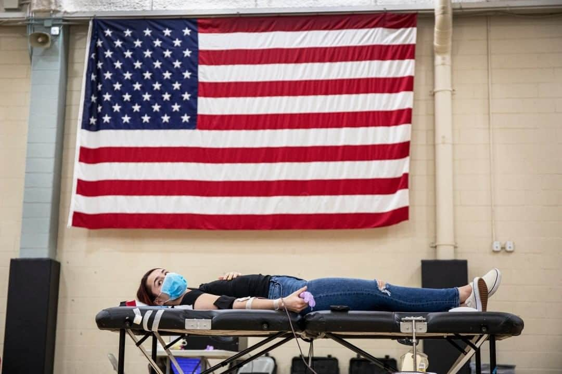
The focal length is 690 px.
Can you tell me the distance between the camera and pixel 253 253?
677 cm

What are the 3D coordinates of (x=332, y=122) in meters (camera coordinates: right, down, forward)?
(0.51, -0.63, 6.74)

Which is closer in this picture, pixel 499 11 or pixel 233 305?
pixel 233 305

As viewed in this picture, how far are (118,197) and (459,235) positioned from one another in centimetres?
335

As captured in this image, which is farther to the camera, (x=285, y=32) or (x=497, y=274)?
(x=285, y=32)

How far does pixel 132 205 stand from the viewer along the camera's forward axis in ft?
22.4

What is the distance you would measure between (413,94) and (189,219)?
99.8 inches

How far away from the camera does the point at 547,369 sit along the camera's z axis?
6.34 meters

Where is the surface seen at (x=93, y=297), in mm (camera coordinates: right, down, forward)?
(-1857, 1098, 6832)

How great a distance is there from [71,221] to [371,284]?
4146 mm

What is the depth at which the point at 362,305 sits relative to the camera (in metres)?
3.53

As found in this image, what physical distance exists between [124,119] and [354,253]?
2677mm

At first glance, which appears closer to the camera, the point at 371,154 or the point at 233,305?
the point at 233,305

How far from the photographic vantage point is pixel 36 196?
22.7ft

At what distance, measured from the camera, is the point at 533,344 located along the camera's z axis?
6.38m

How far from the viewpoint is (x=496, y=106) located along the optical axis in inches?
268

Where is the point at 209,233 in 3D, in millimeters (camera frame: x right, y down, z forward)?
(-706, 463, 6840)

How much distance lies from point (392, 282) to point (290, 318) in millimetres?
3560

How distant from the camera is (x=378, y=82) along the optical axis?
6770 mm

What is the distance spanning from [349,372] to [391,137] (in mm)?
2255

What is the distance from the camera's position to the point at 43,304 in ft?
21.9
